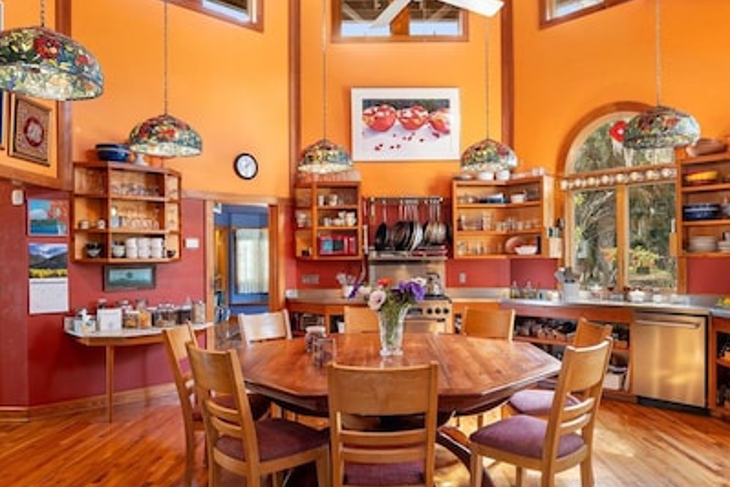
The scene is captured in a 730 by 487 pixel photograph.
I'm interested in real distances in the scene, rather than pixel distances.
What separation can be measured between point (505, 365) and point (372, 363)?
0.73m

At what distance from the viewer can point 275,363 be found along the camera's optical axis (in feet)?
9.27

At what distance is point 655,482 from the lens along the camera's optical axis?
3021 millimetres

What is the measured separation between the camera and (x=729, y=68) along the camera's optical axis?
15.7ft

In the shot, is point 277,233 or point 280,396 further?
point 277,233

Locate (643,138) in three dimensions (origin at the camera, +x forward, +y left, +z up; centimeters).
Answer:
(346, -191, 71)

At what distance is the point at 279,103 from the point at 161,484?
4.50 meters

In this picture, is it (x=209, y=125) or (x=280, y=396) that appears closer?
(x=280, y=396)

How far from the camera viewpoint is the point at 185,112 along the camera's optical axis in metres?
5.61

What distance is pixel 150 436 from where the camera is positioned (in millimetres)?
4061

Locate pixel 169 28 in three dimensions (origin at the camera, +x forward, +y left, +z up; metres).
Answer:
(5.55, 2.07, 2.26)

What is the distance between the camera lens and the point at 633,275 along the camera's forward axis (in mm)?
5358

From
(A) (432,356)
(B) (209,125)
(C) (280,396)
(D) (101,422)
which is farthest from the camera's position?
(B) (209,125)

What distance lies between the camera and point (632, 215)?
5.40 meters

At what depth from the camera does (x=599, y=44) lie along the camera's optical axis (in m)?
5.72

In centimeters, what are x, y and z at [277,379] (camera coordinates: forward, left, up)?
(246, 43, -67)

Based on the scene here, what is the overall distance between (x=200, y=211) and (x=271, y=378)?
3.59 m

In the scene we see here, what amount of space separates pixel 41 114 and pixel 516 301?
16.3 ft

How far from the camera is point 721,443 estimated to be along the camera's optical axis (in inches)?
144

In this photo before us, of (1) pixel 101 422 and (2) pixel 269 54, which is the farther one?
(2) pixel 269 54

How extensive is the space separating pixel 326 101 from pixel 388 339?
163 inches

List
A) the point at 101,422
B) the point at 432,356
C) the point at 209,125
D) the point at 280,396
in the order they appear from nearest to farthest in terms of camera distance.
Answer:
the point at 280,396 → the point at 432,356 → the point at 101,422 → the point at 209,125

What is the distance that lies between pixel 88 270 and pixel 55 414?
1339 mm
